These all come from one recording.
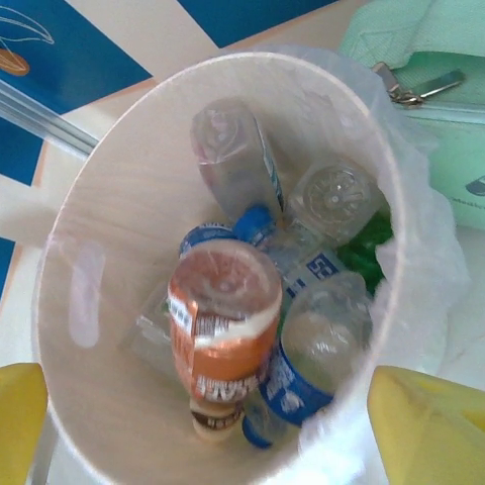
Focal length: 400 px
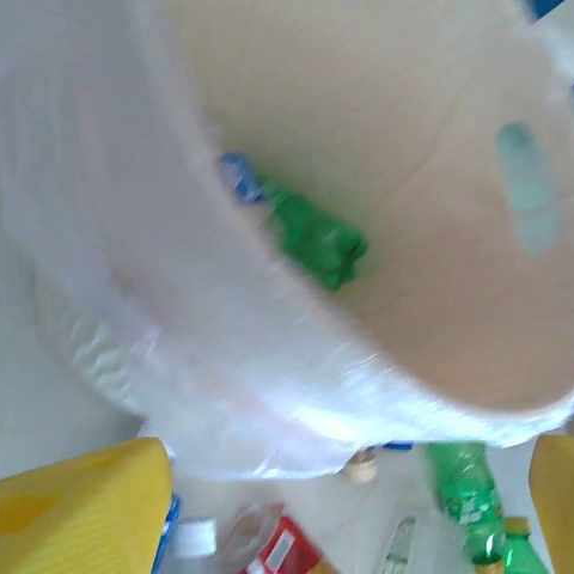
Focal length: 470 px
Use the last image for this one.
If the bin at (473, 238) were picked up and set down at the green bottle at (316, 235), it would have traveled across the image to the left.
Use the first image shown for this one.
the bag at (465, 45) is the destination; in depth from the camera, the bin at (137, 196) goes closer
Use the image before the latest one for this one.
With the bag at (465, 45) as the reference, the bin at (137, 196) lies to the left in the picture.
